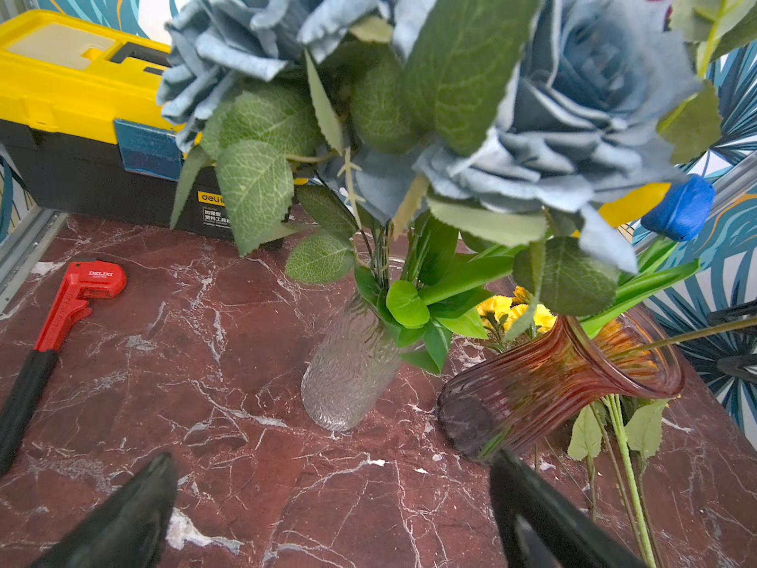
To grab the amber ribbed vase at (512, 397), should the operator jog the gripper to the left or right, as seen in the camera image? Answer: Right.
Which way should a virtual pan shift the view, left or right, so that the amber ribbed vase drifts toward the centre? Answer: Right.
